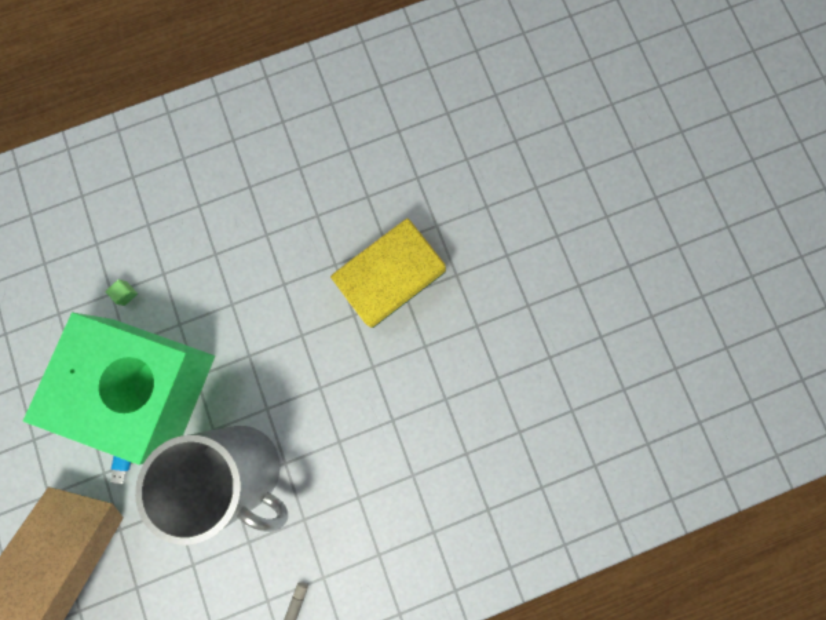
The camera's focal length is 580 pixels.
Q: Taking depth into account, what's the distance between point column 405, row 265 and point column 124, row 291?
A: 28 cm
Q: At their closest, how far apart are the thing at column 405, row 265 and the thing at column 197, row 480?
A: 14 cm
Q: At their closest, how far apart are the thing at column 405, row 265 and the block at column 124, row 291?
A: 20 cm
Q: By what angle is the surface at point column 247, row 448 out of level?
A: 90 degrees
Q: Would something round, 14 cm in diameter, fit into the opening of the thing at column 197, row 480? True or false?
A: False
